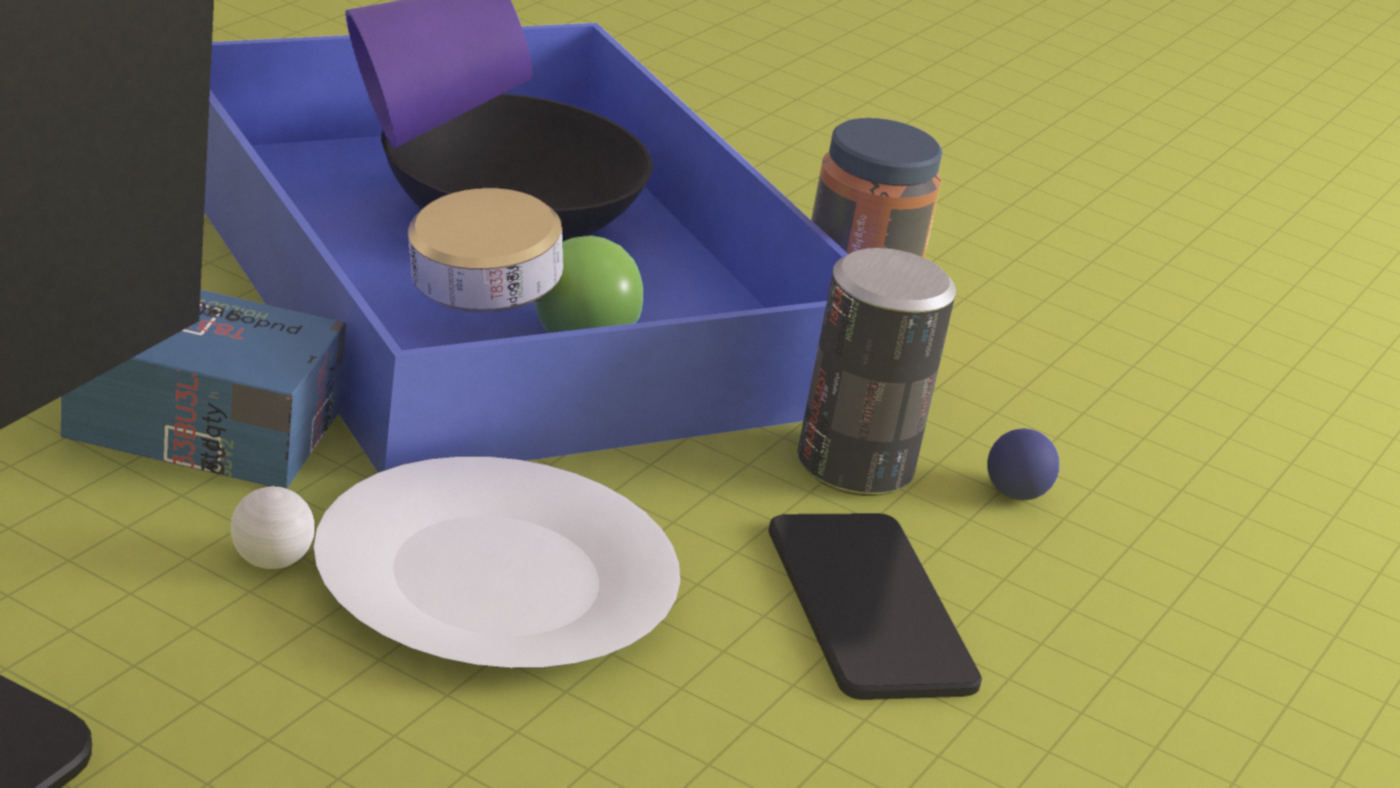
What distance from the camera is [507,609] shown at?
113.8cm

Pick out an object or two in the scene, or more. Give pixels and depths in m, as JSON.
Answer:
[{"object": "plate", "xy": [497, 561], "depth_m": 1.172}, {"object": "phone", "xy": [873, 607], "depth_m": 1.178}]

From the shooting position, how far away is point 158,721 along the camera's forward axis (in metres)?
1.03

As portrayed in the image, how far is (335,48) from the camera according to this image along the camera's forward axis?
153.3cm

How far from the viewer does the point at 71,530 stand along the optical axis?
1148 mm

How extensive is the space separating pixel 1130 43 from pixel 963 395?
66.7cm

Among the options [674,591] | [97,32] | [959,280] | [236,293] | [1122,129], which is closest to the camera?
[97,32]

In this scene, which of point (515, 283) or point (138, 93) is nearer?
point (138, 93)

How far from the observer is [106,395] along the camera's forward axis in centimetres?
119.9

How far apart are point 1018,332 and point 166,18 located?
2.148ft

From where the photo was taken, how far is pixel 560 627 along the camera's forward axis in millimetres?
1132

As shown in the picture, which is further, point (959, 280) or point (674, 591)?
point (959, 280)

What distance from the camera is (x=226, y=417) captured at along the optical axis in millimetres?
1191

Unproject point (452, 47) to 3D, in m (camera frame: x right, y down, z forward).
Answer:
(-0.148, -0.207, 1.409)

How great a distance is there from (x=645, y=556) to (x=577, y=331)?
13.4cm

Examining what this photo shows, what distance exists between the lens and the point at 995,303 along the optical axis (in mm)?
1509

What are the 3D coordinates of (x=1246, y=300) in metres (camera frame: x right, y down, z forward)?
(0.363, -0.062, 1.567)

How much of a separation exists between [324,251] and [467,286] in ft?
0.26
